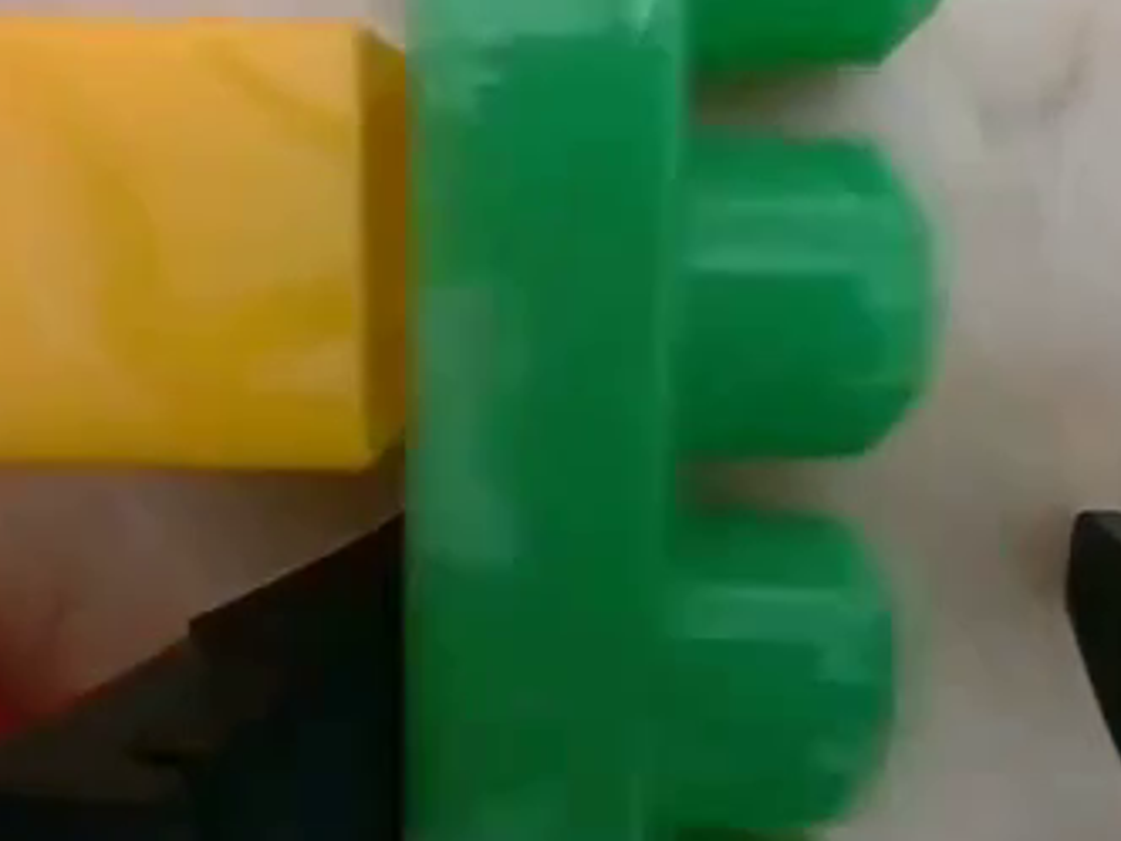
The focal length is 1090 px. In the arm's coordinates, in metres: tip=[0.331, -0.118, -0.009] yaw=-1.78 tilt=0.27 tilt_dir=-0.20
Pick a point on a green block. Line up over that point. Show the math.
Green block: pixel (676, 390)
Going straight down, the gripper lands at: (785, 545)
Offset right in the picture ~ -0.011 m
Offset up in the picture ~ 0.019 m
Picture right, in the arm's axes = (cos(yaw), sin(yaw)) = (cos(-1.78), sin(-1.78)) = (-0.208, -0.978)
Picture up, in the arm's axes = (-sin(yaw), cos(yaw)) = (0.978, -0.208)
Move = offset right * picture right + offset up * picture up = -0.011 * (-0.208, -0.978) + 0.019 * (0.978, -0.208) = (0.021, 0.007) m
New position = tip + move = (0.331, -0.118) + (0.021, 0.007) = (0.352, -0.111) m
Length of the move = sqrt(0.021**2 + 0.007**2) = 0.022 m
Lined up already (within 0.02 m)? 0.022 >= 0.02, so no
